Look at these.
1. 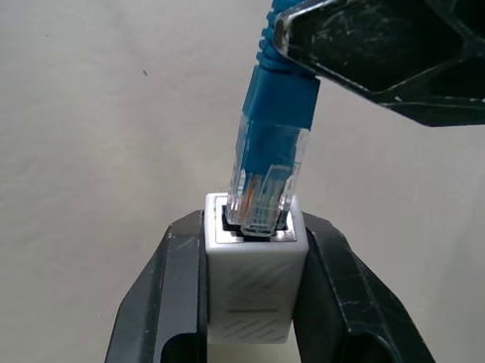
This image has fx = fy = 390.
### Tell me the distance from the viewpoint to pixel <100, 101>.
~115 millimeters.

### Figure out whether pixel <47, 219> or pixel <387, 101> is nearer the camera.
Pixel <387, 101>.

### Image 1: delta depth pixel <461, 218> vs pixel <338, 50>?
~146 millimeters.

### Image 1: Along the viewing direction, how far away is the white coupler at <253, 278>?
~77 millimeters.

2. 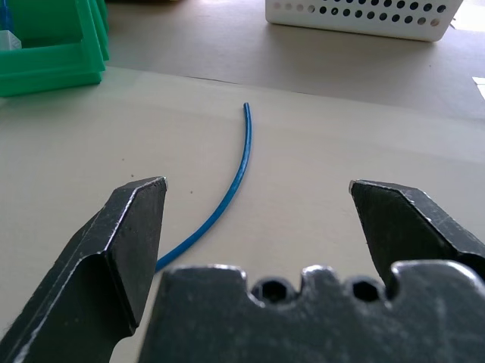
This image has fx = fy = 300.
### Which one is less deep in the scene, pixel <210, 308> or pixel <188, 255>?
Pixel <210, 308>.

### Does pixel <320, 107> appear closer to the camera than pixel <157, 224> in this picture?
No.

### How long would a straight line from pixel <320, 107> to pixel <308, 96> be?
~17 millimeters.

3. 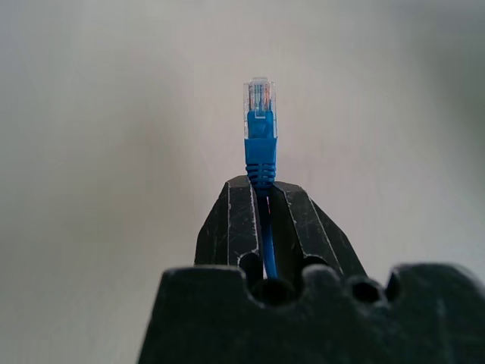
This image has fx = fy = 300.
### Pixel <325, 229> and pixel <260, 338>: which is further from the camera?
Pixel <325, 229>.

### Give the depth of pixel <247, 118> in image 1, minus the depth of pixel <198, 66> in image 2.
-226 millimeters.

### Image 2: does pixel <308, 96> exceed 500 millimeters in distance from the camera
No.

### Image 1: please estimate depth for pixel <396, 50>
~62 millimeters.

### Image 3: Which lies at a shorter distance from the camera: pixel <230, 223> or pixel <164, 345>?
Pixel <164, 345>.

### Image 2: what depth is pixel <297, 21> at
~329 millimeters.

